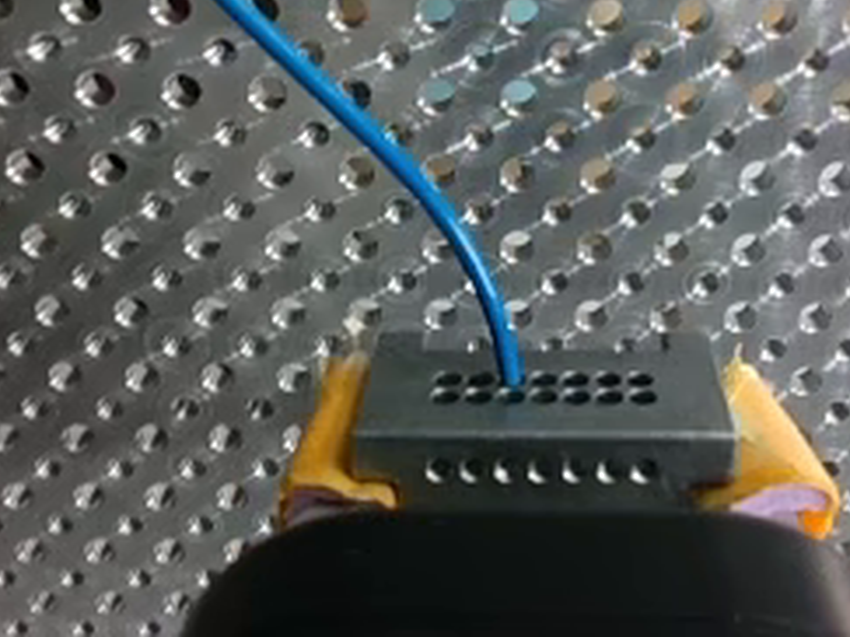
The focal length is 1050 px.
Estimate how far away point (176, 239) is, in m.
0.27
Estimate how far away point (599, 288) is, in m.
0.28
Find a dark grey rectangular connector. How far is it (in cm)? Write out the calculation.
Pixel: (610, 435)
Endpoints: (358, 420), (729, 420)
Span in pixels = 729 - 358 = 371 px
Actual span ≈ 4.3 cm
Depth = focal length · actual span / span in pixels = 1050 · 4.3 / 371 = 12.2 cm
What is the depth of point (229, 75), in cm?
25.1
